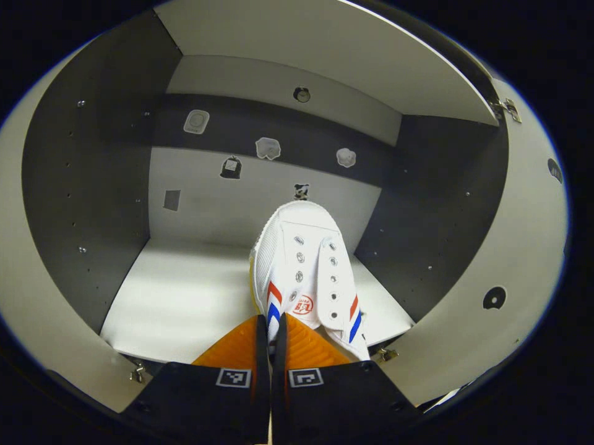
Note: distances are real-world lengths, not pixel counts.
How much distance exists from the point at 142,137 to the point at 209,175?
147 millimetres

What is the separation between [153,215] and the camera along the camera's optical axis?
0.313 m

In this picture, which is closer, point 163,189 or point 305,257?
point 305,257

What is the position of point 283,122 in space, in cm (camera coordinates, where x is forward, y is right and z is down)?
(31.2, -1.9, -20.3)

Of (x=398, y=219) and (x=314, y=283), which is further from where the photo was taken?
(x=398, y=219)

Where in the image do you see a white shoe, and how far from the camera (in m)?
(303, 265), 0.152 m

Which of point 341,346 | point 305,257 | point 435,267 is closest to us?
point 341,346

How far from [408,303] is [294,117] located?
45.6 cm

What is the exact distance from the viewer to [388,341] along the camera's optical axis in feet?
1.012

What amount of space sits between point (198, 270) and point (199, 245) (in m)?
0.085

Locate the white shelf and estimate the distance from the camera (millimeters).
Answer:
(184,296), 229 millimeters

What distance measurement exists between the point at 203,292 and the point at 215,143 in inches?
11.02

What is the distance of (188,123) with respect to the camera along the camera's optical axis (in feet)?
0.854

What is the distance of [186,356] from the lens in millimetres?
142

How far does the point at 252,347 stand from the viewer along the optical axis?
0.271 feet

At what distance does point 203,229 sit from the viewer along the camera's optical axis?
36.3cm

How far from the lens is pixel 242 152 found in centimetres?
31.8

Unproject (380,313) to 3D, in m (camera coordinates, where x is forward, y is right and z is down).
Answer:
(0.307, 0.161, 0.186)

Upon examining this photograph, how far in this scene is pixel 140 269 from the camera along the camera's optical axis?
0.784 ft
